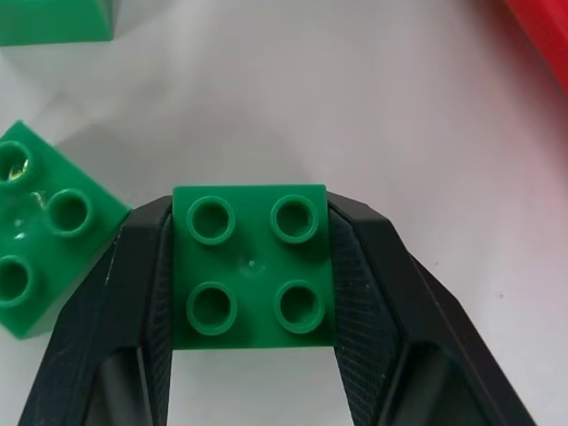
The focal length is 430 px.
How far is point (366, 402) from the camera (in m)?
0.067
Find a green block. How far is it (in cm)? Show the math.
Position in the image: (256, 279)
Endpoints: (252, 186), (254, 348)
Span in the image = √((254 - 252)² + (348 - 186)²) = 162 px
Real span ≈ 3.1 cm
Distance = focal length × real span / span in the image = 430 × 3.1 / 162 = 8.2 cm
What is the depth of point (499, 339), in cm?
10.6
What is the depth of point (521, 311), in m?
0.107
